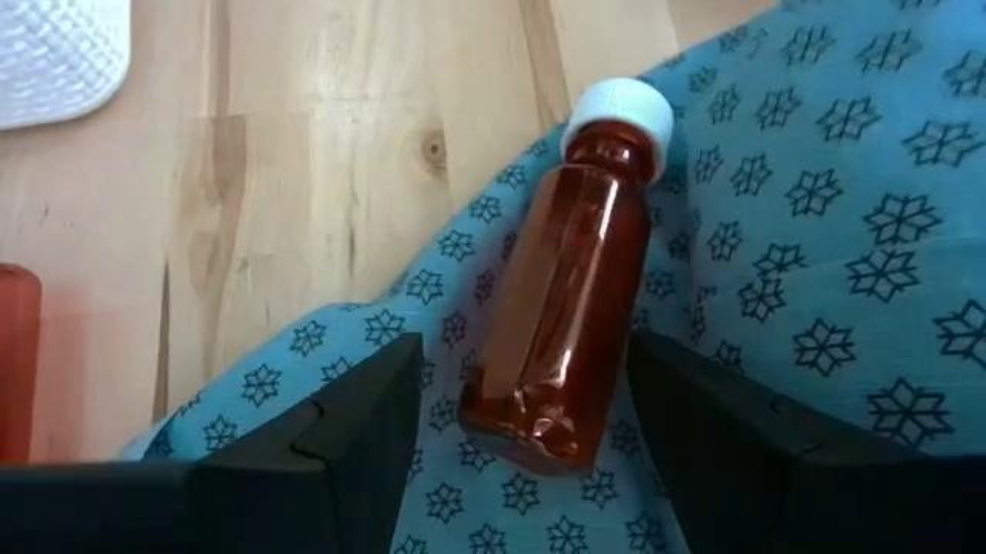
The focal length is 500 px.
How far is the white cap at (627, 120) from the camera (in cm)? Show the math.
Actual size: about 2.7 cm
Edges: (573, 112), (672, 128)
Size in the image = sqrt((672 - 573)^2 + (128 - 112)^2) = 100 px
Distance from the camera = focal length * actual size / size in the image = 500 * 2.7 / 100 = 13.5 cm
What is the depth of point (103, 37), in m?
0.15
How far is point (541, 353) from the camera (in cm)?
10.1
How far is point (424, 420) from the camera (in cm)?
12.4
